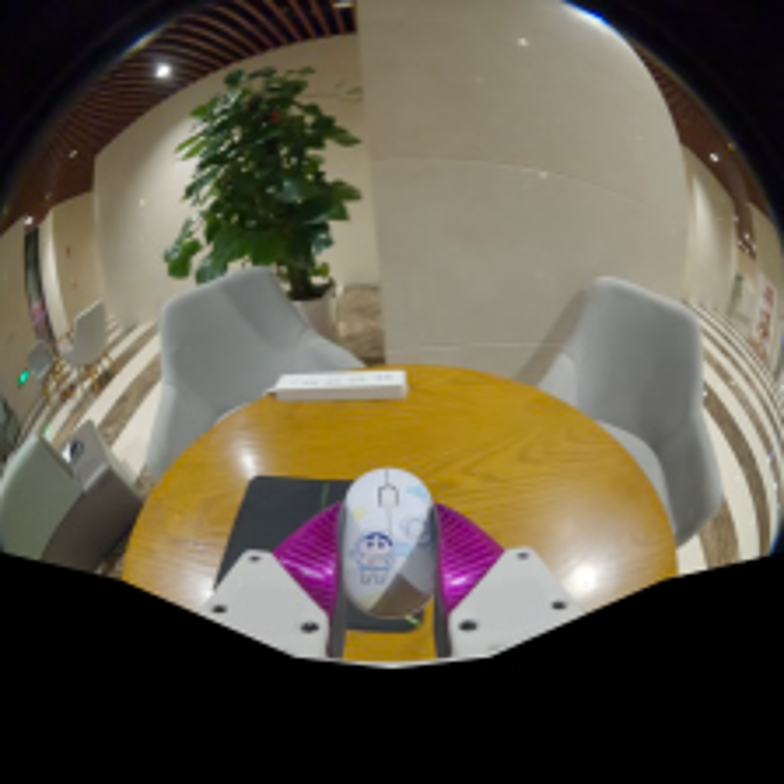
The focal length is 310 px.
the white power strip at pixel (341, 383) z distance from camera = 21.6 inches.
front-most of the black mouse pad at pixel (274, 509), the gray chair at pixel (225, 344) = The black mouse pad.
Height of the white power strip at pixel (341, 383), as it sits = 1.1 inches.
